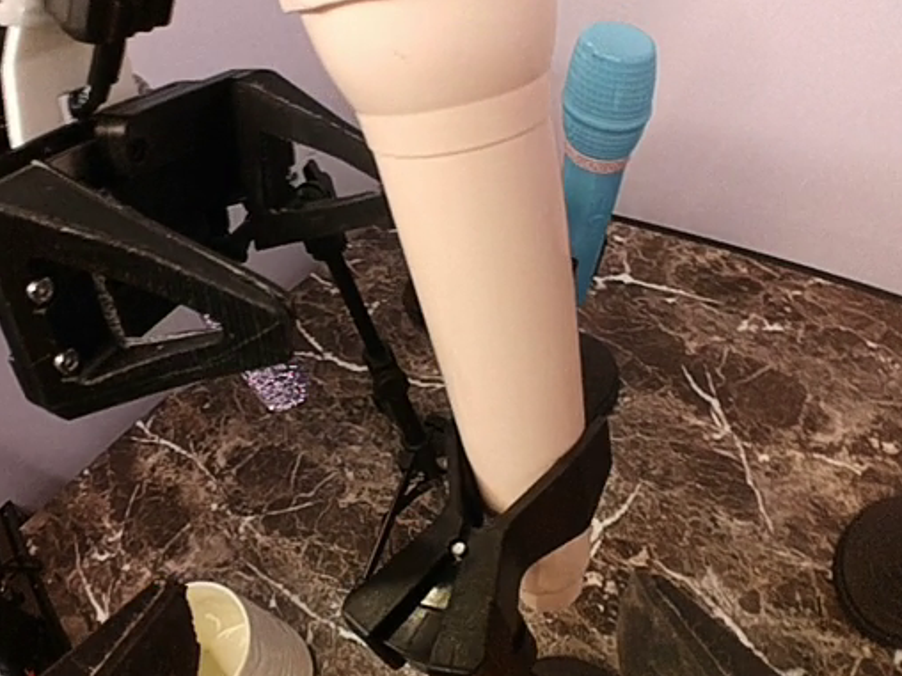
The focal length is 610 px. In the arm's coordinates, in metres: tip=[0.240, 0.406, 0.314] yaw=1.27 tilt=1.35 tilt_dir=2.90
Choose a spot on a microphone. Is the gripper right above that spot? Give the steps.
Microphone: pixel (609, 87)
Where the gripper would land: (448, 668)
Error right in the image ≈ 0.092 m
Error up in the image ≈ 0.216 m
Image right, in the arm's axes = (cos(yaw), sin(yaw)) = (cos(1.27), sin(1.27)) = (0.296, 0.955)
Image up, in the arm's axes = (-sin(yaw), cos(yaw)) = (-0.955, 0.296)
Move = error right * image right + error up * image up = 0.092 * (0.296, 0.955) + 0.216 * (-0.955, 0.296) = (-0.179, 0.152) m
Goal = tip + move = (0.240, 0.406) + (-0.179, 0.152) = (0.061, 0.558) m
Distance to move = sqrt((-0.179)^2 + 0.152^2) = 0.235 m
Lined up (within 0.02 m)? 0.235 >= 0.02, so no
